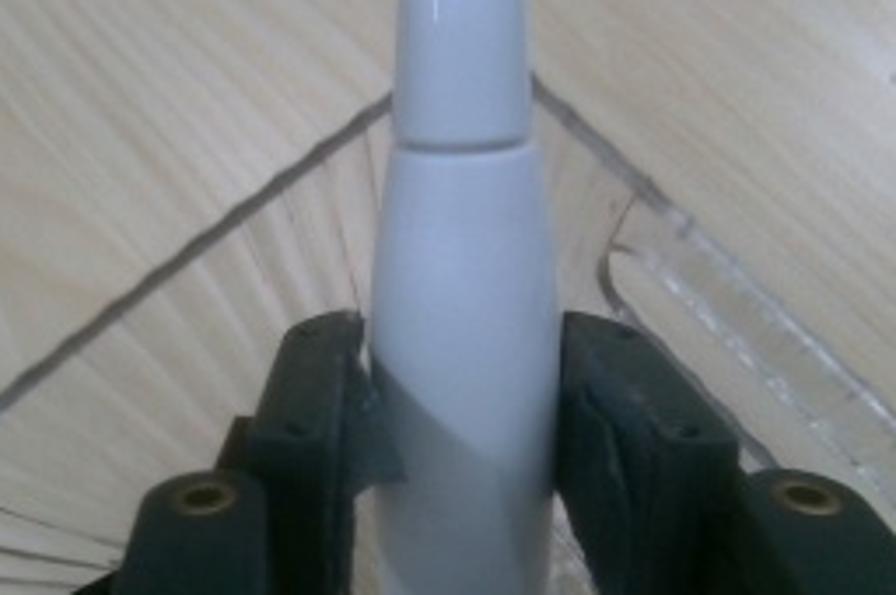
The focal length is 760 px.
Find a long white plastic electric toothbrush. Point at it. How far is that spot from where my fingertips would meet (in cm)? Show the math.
Where the fingertips would meet: pixel (447, 366), depth ≈ 11.2 cm
Long white plastic electric toothbrush: pixel (463, 267), depth ≈ 8.1 cm
Ahead = object depth − fingertip depth = 8.1 − 11.2 = -3.1 cm
Right of the fingertips ≈ -0.1 cm
Down from the fingertips ≈ -1.2 cm
Straight-line distance = √(ahead² + right² + down²) = √((-3.1)² + (-0.1)² + (-1.2)²) = 3.3 cm
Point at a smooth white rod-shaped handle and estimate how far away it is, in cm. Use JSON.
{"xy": [463, 103], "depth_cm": 7.7}
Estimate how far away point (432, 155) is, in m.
0.079
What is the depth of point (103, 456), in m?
0.194
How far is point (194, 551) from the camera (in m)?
0.061
